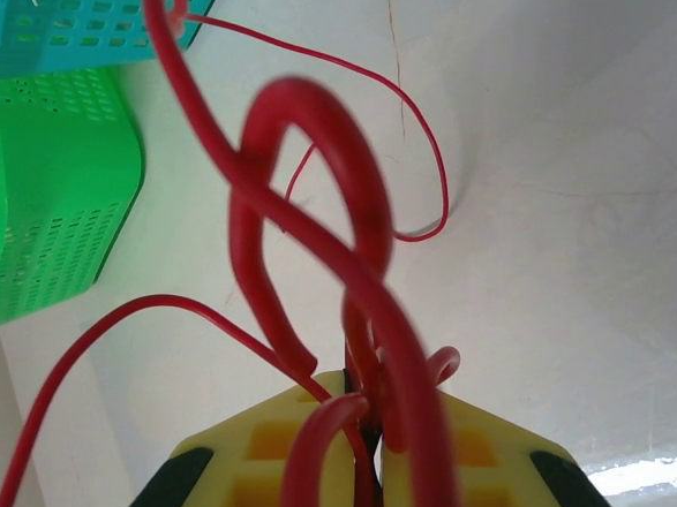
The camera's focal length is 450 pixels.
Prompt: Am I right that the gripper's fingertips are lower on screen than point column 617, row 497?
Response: No.

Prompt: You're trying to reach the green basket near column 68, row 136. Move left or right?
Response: Left.

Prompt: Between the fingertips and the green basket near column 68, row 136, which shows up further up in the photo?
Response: The green basket near column 68, row 136.

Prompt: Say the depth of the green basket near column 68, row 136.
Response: Approximately 27 centimetres.

